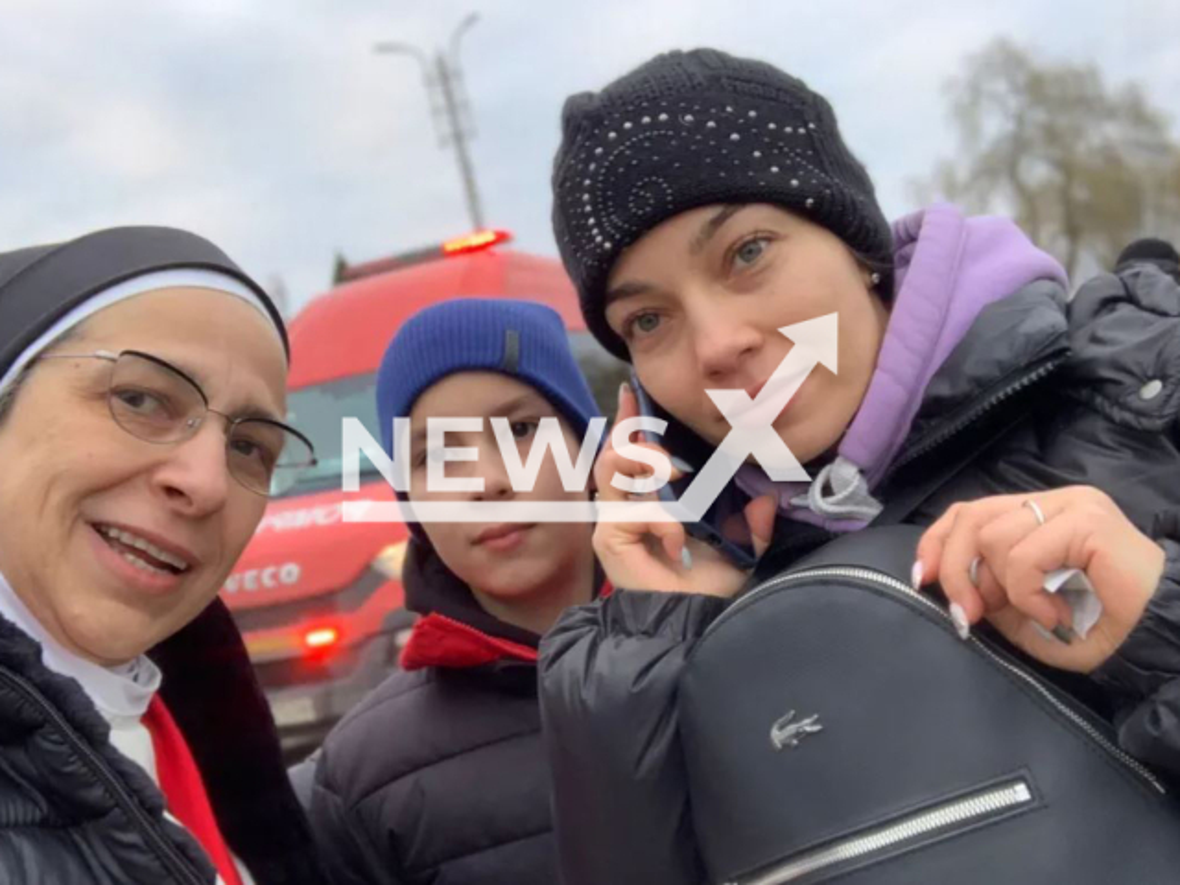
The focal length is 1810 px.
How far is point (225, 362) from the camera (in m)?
1.154
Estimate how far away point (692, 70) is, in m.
1.105
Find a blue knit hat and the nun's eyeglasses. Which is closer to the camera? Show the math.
Blue knit hat: at (482, 351), depth ≈ 144.5 cm
Nun's eyeglasses: at (187, 410), depth ≈ 113.7 cm
Depths: 113.7 < 144.5
Closer to the camera: nun's eyeglasses
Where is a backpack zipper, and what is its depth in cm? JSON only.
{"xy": [970, 640], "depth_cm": 90.8}
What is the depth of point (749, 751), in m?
0.935
